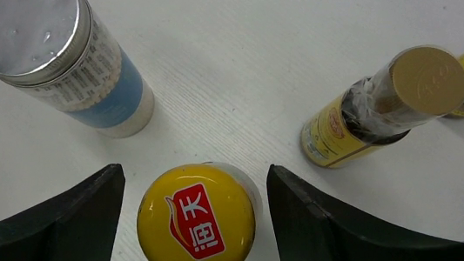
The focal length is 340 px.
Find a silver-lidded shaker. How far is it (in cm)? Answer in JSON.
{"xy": [26, 24], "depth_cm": 15.6}
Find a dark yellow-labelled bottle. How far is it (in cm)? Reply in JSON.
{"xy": [372, 121], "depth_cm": 15.8}
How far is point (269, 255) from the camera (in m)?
0.26
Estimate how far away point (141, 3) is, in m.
0.32
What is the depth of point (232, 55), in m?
0.30
